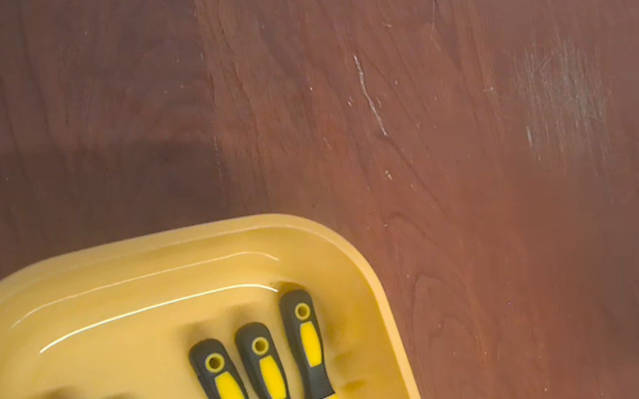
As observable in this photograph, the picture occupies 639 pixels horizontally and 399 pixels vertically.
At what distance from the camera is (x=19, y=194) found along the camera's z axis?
11.19 inches

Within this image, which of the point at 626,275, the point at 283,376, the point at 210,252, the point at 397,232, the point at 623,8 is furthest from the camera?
the point at 623,8

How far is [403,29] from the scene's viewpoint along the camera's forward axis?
393 millimetres

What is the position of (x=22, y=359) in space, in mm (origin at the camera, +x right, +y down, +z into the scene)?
(-119, 65, 254)

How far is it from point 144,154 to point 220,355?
0.345 feet

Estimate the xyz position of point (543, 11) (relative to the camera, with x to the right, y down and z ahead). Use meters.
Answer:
(0.201, -0.160, 0.461)

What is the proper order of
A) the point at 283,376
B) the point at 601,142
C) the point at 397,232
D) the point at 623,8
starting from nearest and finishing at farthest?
the point at 283,376
the point at 397,232
the point at 601,142
the point at 623,8

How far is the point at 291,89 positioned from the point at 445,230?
12.8 centimetres

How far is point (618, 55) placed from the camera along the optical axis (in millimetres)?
491

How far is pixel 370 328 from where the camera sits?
0.266 meters

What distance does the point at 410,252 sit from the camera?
340 mm

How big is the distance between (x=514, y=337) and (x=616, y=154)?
219 mm

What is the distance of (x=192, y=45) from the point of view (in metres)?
0.334

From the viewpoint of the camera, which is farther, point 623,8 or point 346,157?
point 623,8

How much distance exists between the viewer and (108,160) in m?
0.301

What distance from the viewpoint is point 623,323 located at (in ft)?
1.279

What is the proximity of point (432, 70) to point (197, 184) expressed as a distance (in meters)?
0.187

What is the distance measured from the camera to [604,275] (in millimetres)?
398

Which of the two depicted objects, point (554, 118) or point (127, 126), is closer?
point (127, 126)

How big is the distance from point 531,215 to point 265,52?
0.215 meters

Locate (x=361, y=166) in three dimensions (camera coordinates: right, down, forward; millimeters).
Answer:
(29, -19, 346)

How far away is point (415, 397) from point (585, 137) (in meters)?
0.307

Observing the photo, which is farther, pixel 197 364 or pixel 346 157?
pixel 346 157
